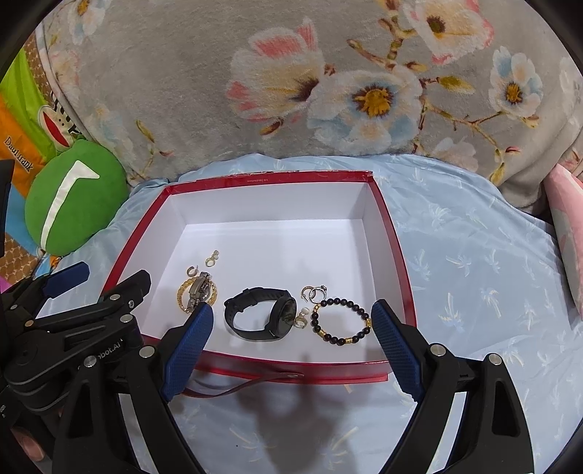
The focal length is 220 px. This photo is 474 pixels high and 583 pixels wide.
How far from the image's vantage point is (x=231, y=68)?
0.913 ft

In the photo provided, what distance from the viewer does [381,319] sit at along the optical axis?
0.099 m

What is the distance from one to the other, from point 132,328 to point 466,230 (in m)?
0.443

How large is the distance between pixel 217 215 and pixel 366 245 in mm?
246

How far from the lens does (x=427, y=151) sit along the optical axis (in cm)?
38.7

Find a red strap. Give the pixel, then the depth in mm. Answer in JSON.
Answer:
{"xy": [248, 383], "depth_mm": 202}

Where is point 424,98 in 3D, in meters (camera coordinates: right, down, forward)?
(0.233, -0.259, 0.287)

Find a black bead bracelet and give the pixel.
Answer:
(340,320)

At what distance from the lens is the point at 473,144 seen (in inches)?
12.72

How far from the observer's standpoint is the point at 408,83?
0.269 metres

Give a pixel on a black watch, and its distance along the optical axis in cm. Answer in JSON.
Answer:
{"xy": [262, 314], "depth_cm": 26.3}

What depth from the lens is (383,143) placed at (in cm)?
39.2

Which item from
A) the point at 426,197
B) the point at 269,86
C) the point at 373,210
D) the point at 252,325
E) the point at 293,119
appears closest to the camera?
the point at 252,325

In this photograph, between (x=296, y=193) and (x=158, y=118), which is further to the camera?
(x=158, y=118)

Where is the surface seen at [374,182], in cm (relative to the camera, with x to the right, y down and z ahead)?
(10.6, -8.1, 27.3)

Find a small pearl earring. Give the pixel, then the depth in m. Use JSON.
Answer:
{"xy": [301, 316], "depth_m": 0.258}

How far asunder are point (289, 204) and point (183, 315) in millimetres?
223

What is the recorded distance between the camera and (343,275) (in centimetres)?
29.1

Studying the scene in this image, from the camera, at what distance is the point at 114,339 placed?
0.072 m

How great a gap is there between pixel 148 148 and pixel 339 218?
1.526ft

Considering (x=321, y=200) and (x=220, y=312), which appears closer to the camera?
(x=220, y=312)
